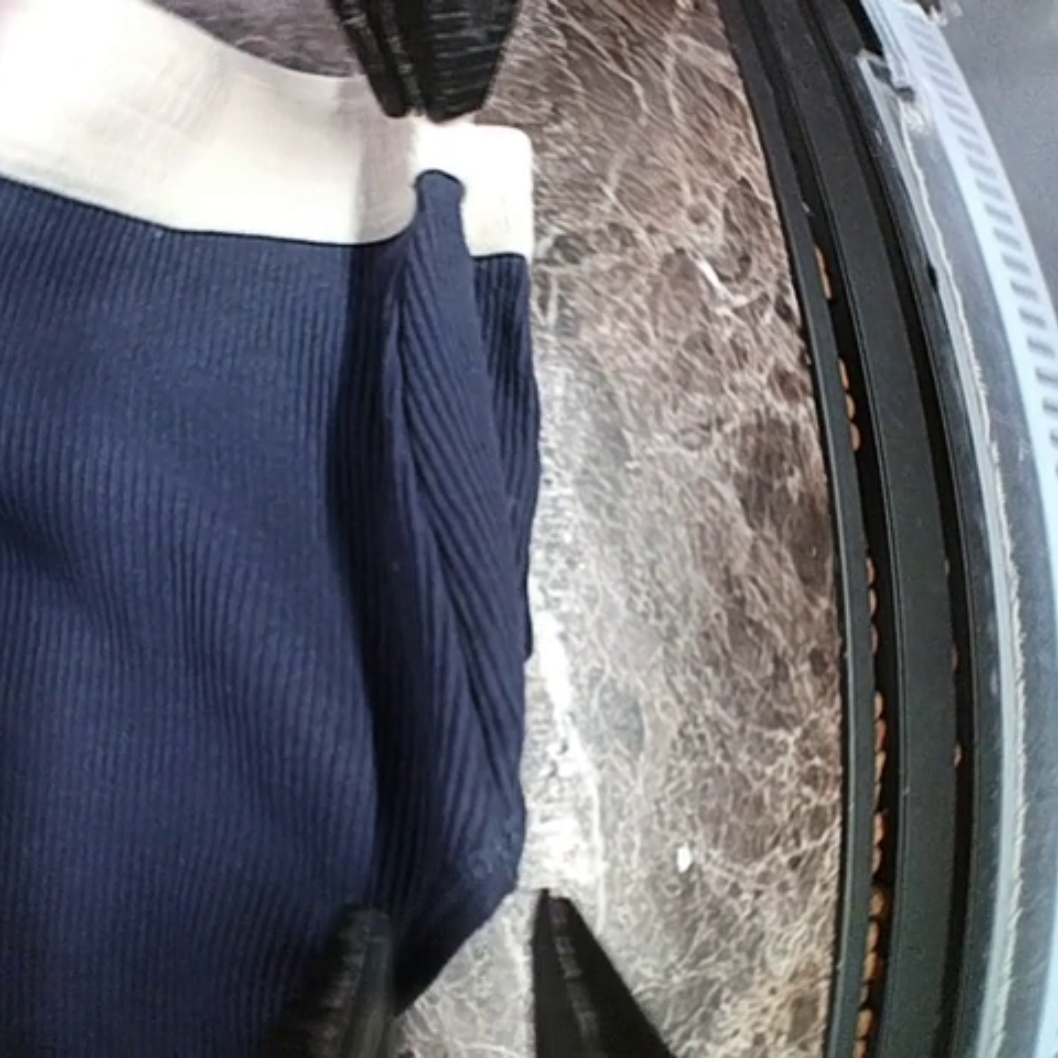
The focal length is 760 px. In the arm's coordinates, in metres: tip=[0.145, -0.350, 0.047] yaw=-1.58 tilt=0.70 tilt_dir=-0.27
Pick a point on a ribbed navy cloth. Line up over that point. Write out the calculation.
Ribbed navy cloth: at (144, 640)
Where the gripper would land: (437, 906)
Gap right in the image ≈ -0.046 m
Gap up in the image ≈ 0.042 m
Image right, in the arm's axes = (cos(yaw), sin(yaw)) = (cos(-1.58), sin(-1.58)) = (-0.009, -1.000)
Image up, in the arm's axes = (-sin(yaw), cos(yaw)) = (1.000, -0.009)
Move = gap right * image right + gap up * image up = -0.046 * (-0.009, -1.000) + 0.042 * (1.000, -0.009) = (0.042, 0.046) m
New position = tip + move = (0.145, -0.350) + (0.042, 0.046) = (0.187, -0.304) m
Distance to move = sqrt(0.042^2 + 0.046^2) = 0.062 m
Lined up before the move (within 0.02 m)? 0.062 >= 0.02, so no
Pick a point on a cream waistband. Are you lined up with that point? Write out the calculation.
Cream waistband: at (219, 120)
Where the gripper would land: (437, 906)
Gap right in the image ≈ -0.042 m
Gap up in the image ≈ 0.135 m
Image right, in the arm's axes = (cos(yaw), sin(yaw)) = (cos(-1.58), sin(-1.58)) = (-0.009, -1.000)
Image up, in the arm's axes = (-sin(yaw), cos(yaw)) = (1.000, -0.009)
Move = gap right * image right + gap up * image up = -0.042 * (-0.009, -1.000) + 0.135 * (1.000, -0.009) = (0.135, 0.041) m
New position = tip + move = (0.145, -0.350) + (0.135, 0.041) = (0.280, -0.309) m
Distance to move = sqrt(0.135^2 + 0.041^2) = 0.141 m
Lined up (within 0.02 m)? 0.141 >= 0.02, so no
